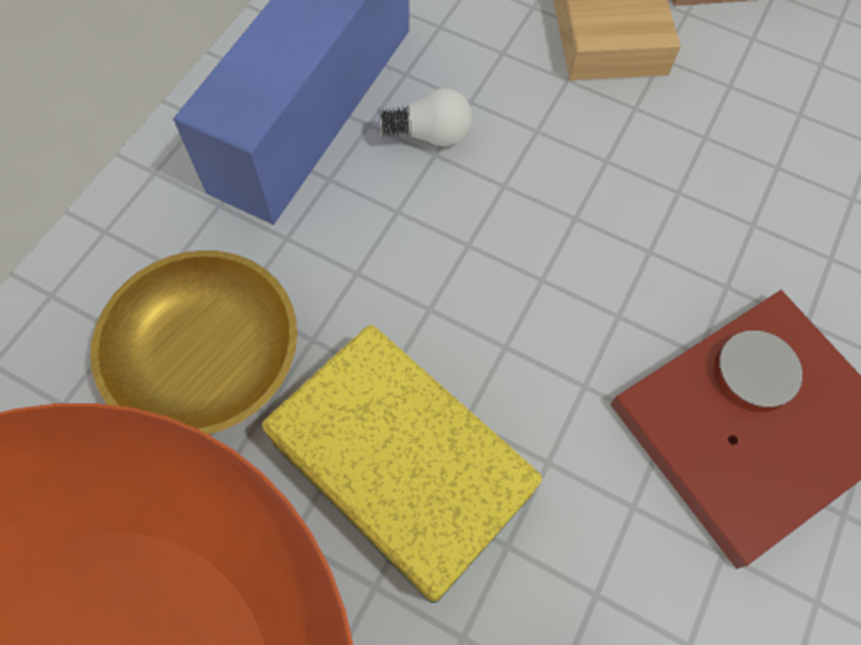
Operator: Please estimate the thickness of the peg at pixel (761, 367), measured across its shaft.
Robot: About 3 centimeters.
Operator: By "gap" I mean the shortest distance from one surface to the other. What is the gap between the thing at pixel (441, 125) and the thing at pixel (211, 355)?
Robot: About 8 centimeters.
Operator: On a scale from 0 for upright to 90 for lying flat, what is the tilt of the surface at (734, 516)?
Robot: About 90°.
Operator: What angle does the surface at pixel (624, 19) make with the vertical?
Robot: About 90°.
